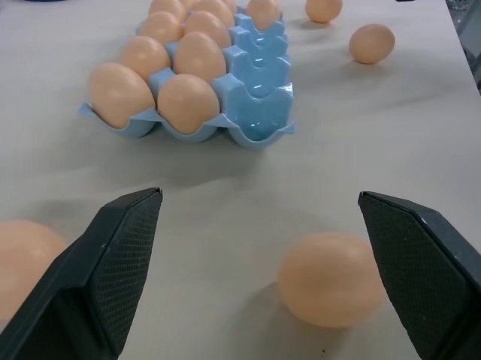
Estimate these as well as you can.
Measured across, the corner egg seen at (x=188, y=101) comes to 3.5 centimeters.
